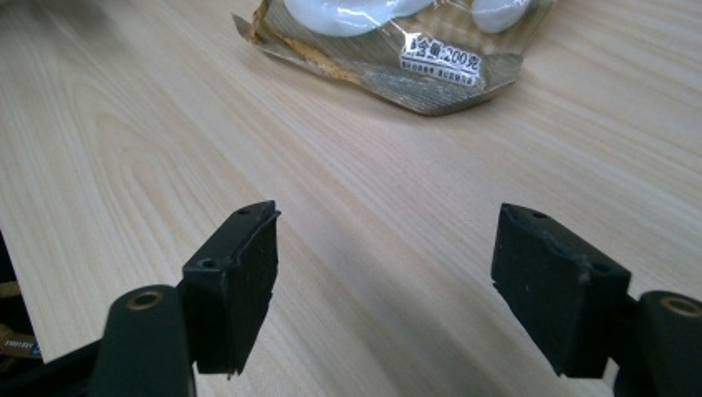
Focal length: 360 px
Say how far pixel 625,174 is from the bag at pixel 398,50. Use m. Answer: 0.099
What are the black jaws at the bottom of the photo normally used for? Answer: Gripping and holding objects
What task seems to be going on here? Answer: The open gripper may be about to pick up the package on the table, though it isn't touching it yet.
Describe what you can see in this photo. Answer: Two black gripper fingers are held apart over a light wood-grain surface. At the top of the view lies part of a shiny package with brown and white areas and some printed Chinese text. A small dark area is visible past the surface's edge at the lower left.
